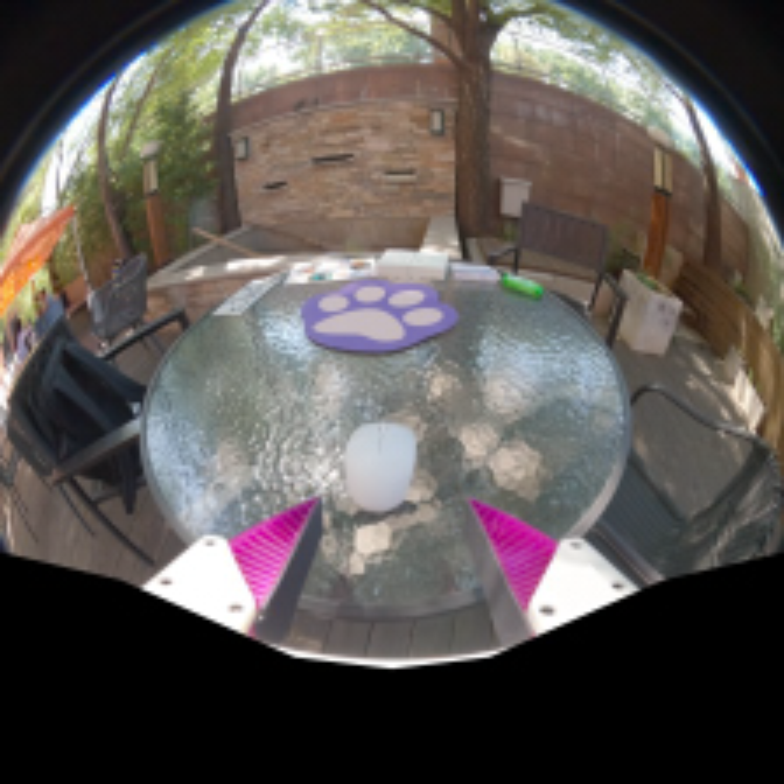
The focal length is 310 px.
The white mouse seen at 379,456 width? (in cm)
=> 5.2
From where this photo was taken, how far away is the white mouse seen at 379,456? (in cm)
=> 24.9
